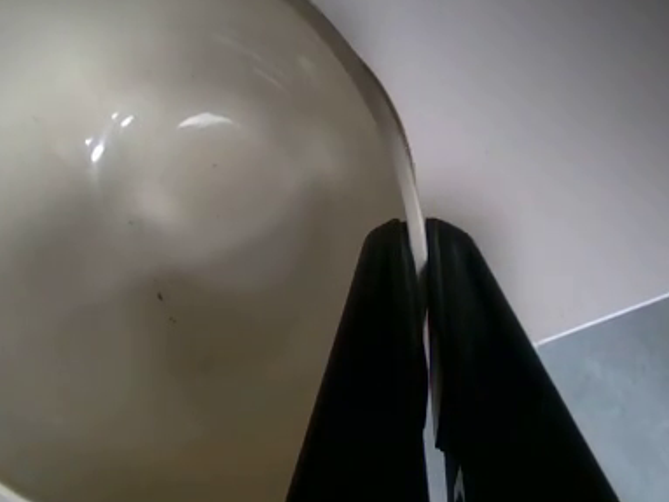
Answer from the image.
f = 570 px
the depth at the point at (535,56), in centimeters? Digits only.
20.2
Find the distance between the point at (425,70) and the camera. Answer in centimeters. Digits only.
21.5
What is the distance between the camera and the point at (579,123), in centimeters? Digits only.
19.3
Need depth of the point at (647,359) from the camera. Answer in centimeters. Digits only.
51.9
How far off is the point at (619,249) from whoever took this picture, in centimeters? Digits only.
18.1
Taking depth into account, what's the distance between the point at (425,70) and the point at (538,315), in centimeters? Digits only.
10.0
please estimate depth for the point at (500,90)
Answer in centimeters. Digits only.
20.5
